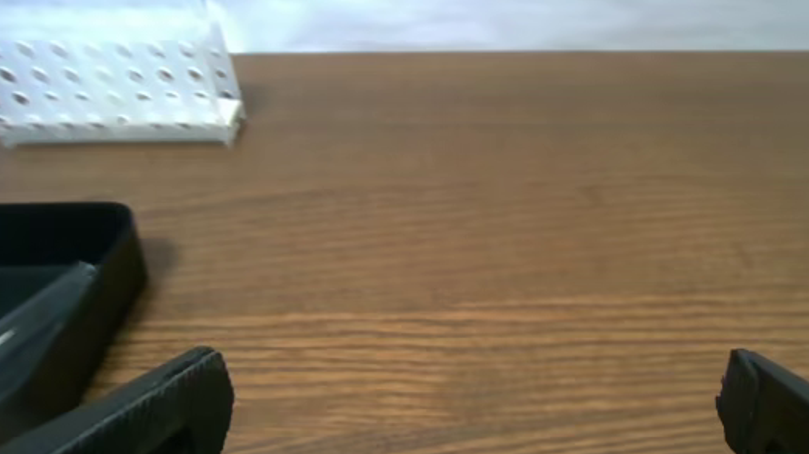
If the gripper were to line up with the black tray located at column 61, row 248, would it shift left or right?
Left

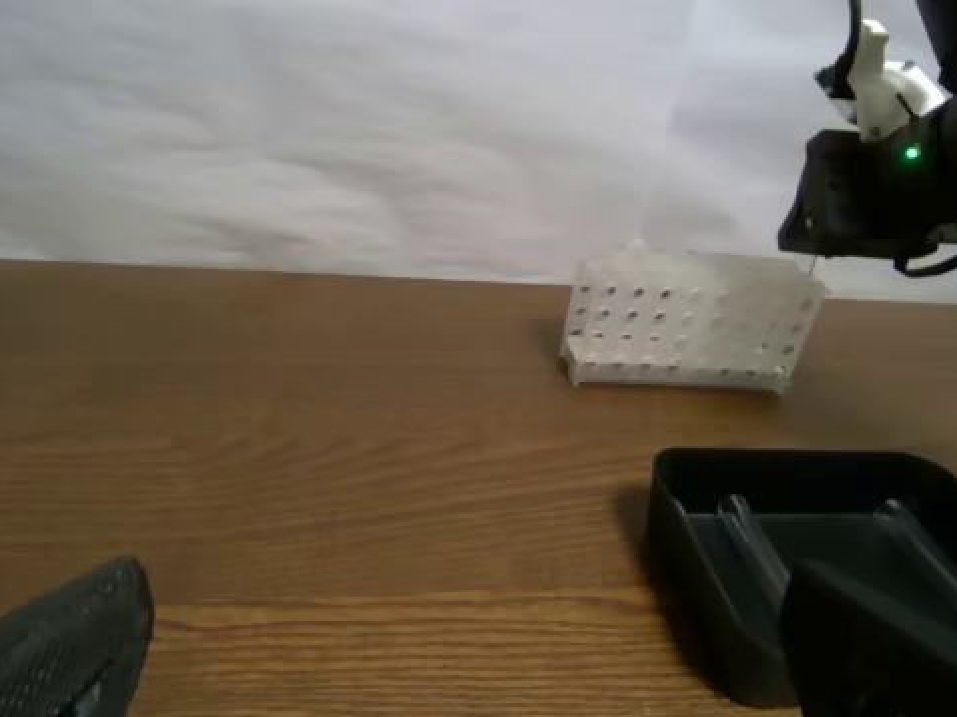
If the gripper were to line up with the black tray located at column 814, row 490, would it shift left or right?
Right

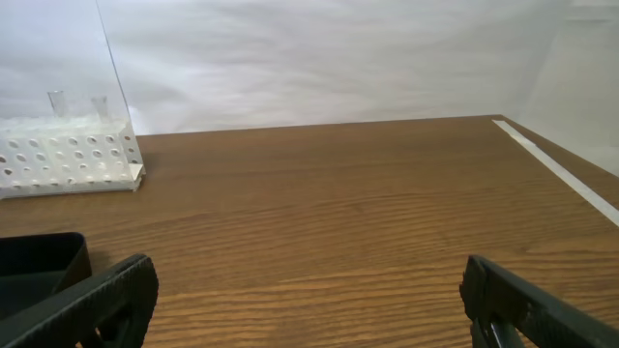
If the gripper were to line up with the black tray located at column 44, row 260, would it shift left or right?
Left

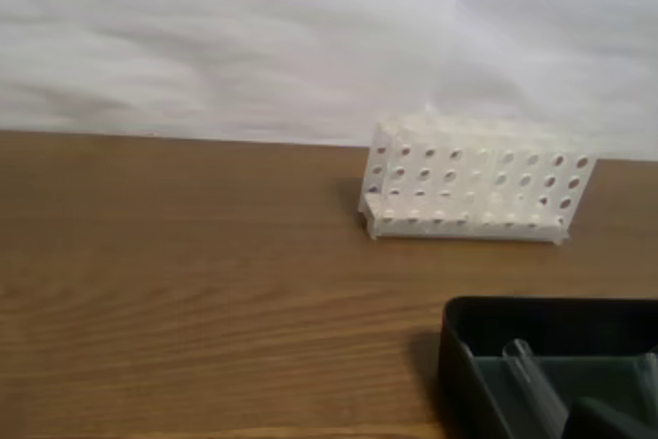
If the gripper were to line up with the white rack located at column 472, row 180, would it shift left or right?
Right

